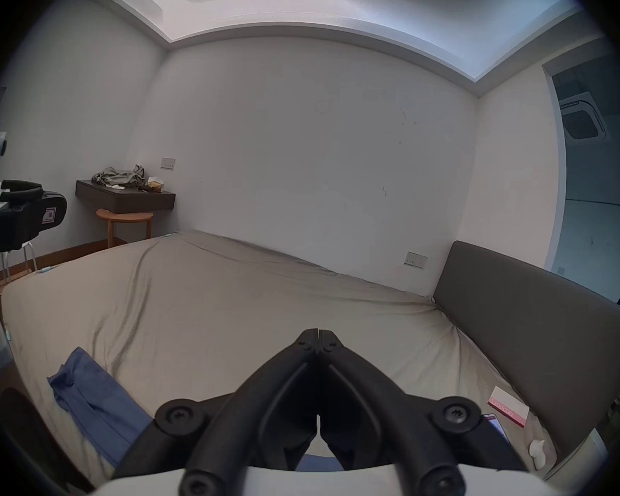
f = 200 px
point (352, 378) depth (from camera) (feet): 0.2
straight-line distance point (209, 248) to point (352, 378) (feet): 4.3
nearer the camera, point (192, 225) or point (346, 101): point (346, 101)
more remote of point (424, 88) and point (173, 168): point (173, 168)
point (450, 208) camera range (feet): 4.2
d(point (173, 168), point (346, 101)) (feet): 5.0
